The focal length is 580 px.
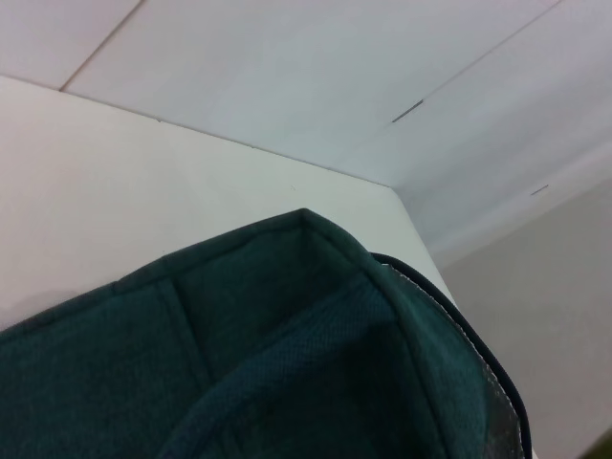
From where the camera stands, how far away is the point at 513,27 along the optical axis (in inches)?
23.98

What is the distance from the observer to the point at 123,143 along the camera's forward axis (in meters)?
0.457

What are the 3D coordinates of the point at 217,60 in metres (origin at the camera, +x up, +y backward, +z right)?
(0.137, -0.466, -0.065)

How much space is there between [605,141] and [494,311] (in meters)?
0.682

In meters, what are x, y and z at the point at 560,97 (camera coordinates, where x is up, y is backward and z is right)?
(0.197, -0.855, 0.379)

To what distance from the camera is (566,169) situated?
1.277 meters

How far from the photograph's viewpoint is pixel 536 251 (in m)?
1.686

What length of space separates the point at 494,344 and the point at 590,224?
432 millimetres

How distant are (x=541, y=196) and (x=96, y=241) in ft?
4.181

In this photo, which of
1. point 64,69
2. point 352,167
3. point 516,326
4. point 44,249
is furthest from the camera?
point 516,326

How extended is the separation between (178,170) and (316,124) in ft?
0.633

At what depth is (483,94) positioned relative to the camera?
73.5 cm

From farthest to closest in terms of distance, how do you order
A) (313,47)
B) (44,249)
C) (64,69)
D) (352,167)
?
(352,167)
(313,47)
(64,69)
(44,249)

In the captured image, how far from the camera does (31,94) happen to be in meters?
0.405

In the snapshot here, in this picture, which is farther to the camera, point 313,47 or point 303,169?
point 303,169

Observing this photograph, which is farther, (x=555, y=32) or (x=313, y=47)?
(x=555, y=32)

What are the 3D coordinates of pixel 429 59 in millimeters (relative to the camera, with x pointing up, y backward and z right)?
(177, -602, 133)

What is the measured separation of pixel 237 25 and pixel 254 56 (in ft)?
0.146

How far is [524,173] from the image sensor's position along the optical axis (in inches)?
45.68

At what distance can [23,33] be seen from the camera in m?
0.368

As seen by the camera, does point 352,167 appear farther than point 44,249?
Yes

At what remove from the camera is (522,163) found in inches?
43.12

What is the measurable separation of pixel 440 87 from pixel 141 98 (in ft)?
1.163
